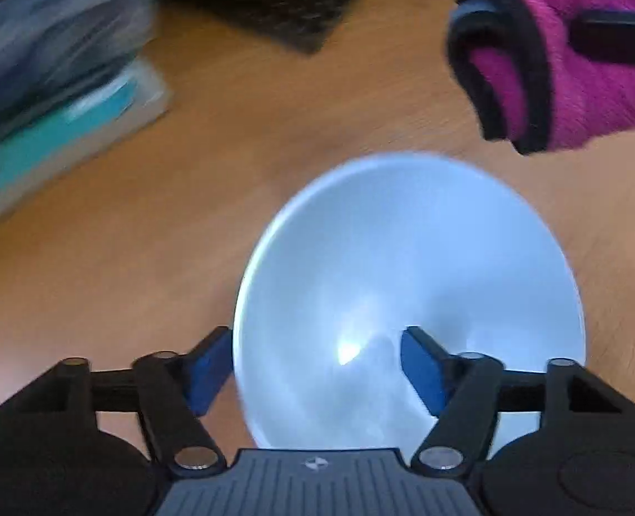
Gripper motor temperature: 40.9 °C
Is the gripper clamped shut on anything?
No, its jaws are open

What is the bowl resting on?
A wooden surface

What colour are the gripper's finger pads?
Dark blue

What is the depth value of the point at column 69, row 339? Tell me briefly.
Approximately 6.5in.

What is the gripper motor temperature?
The gripper motor temperature is 40.9 °C.

